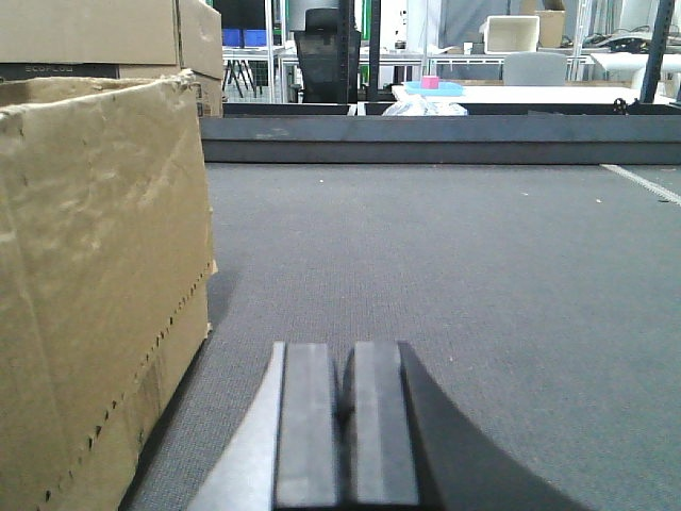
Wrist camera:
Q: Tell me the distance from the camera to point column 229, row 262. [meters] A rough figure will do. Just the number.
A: 0.58
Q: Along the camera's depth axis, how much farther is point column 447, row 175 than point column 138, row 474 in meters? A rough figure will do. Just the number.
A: 0.59
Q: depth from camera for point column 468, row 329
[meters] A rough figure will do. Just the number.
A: 0.43
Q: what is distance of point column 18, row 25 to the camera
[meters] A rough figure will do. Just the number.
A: 1.07
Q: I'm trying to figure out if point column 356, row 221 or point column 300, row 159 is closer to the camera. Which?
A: point column 356, row 221
